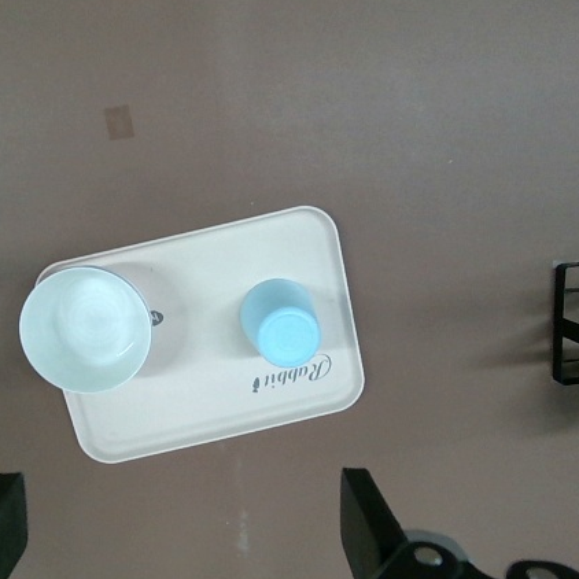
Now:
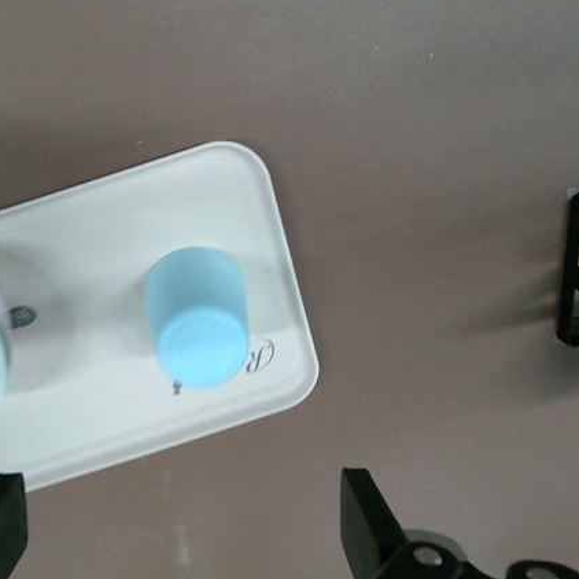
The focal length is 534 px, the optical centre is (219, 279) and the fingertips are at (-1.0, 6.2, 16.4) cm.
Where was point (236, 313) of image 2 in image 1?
[313, 316]
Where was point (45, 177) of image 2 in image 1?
[187, 221]
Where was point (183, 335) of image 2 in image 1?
[277, 325]
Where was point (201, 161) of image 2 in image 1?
[291, 218]
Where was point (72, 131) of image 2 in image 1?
[209, 192]
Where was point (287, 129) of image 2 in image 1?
[351, 202]
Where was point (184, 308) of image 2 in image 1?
[279, 307]
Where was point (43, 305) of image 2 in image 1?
[170, 311]
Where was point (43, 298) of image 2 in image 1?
[171, 306]
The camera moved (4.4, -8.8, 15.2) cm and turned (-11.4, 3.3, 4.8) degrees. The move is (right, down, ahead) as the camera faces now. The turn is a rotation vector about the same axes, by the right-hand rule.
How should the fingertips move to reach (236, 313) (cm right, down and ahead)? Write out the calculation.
Match in image 1: (313, 316)
Lens distortion: small
Corrected for the turn = (313, 316) rotated by (11.4, -3.3, -4.8) degrees = (280, 203)
Parallax in y = 203 - 313 = -110 px
Pixels from centre = 203 - 279 = -76 px
Depth = (focal length · move down - pixels from centre · move ahead) / parallax = (534 · (-8.8) - (-76) · 15.2) / (-110) = (-4699.2 - (-1155.2)) / (-110) = -3544 / (-110) = 32.2 cm
Right of the camera = (x - centre x) · depth / focal length = (236 - 219) · 32.2 / 534 = 1.0 cm
Down from the camera = (y - centre y) · depth / focal length = (313 - 279) · 32.2 / 534 = 2.1 cm
From the fingertips = (right, down, depth) - fingertips = (1.0, 2.1, 32.2) - (-1.0, 6.2, 16.4) = (2.0, -4.1, 15.8) cm
Would closing now pinch that exact spot? no
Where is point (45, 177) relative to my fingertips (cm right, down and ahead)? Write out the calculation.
Match in image 1: (187, 221)
Lens distortion: small
Corrected for the turn = (187, 221) rotated by (11.4, -3.3, -4.8) degrees = (144, 113)
Parallax in x = 144 - 45 = 99 px
Pixels from centre = 144 - 219 = -75 px
Depth = (focal length · move right - pixels from centre · move ahead) / parallax = (534 · 4.4 - (-75) · 15.2) / 99 = (2349.6 - (-1140)) / 99 = 3489.6 / 99 = 35.2 cm
Right of the camera = (x - centre x) · depth / focal length = (45 - 219) · 35.2 / 534 = -11.5 cm
Down from the camera = (y - centre y) · depth / focal length = (177 - 279) · 35.2 / 534 = -6.7 cm
From the fingertips = (right, down, depth) - fingertips = (-11.5, -6.7, 35.2) - (-1.0, 6.2, 16.4) = (-10.5, -12.9, 18.8) cm
Would closing now pinch that exact spot? no
